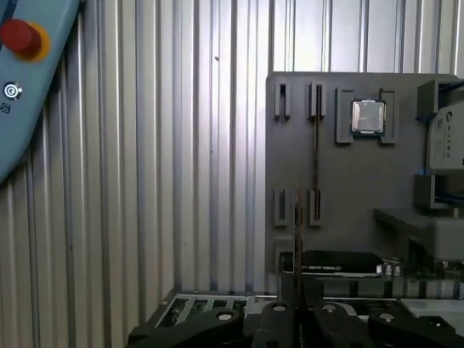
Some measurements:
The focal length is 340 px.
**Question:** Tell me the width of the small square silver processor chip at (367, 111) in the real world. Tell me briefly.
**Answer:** Somewhere near 33 mm.

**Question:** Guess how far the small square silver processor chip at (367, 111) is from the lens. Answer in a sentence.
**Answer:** The camera is 339 mm from the small square silver processor chip at (367, 111).

